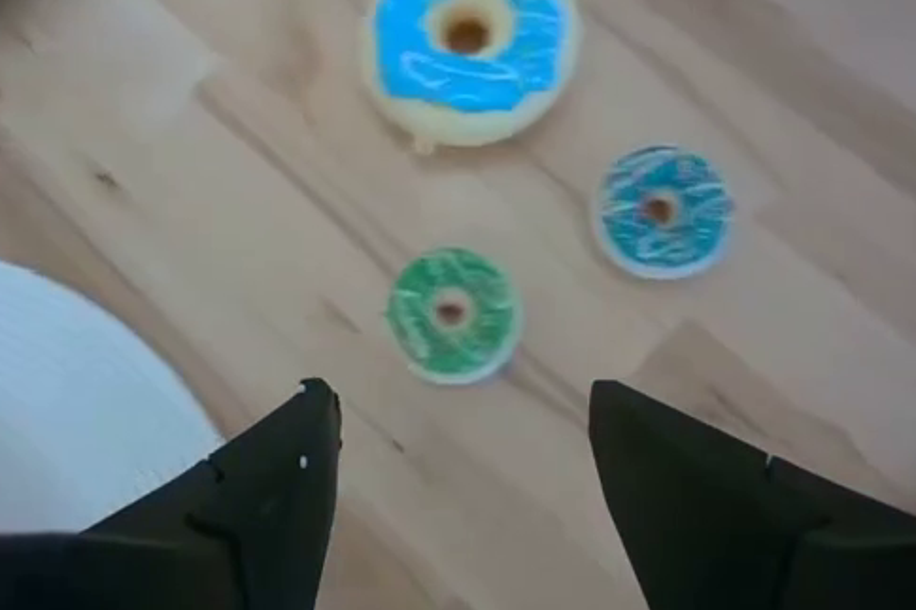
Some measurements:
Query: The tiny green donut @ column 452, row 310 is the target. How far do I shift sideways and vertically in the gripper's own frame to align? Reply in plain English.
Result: It's 0.6 cm right and 2.6 cm down in the gripper's frame.
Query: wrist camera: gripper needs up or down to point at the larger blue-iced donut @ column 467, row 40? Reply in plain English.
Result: I'd say up.
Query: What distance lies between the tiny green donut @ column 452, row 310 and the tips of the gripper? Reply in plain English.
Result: Roughly 11.6 cm.
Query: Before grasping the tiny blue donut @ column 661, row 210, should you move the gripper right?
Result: Yes.
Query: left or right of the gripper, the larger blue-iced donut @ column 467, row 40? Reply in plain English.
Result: It's right for the larger blue-iced donut @ column 467, row 40.
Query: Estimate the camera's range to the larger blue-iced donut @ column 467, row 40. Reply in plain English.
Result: Roughly 23.5 cm.
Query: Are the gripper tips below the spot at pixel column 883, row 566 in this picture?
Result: No.
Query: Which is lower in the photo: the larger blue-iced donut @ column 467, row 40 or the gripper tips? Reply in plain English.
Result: In the photo, the gripper tips appear lower than the larger blue-iced donut @ column 467, row 40.
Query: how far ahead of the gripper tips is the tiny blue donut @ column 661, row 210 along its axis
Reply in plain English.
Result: It's 12.1 cm.
